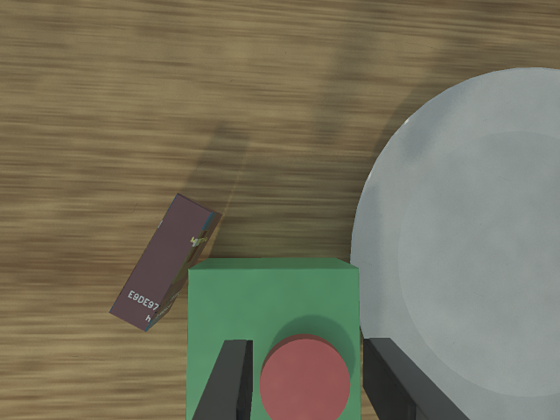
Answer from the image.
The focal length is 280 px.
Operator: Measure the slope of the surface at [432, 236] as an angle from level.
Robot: 0°
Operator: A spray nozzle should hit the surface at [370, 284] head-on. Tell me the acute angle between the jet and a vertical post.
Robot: 23°
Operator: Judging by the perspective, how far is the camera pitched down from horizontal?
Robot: 85°
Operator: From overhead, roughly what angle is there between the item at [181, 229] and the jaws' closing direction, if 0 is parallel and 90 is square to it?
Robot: 62°
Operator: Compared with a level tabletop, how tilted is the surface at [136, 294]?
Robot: 0°
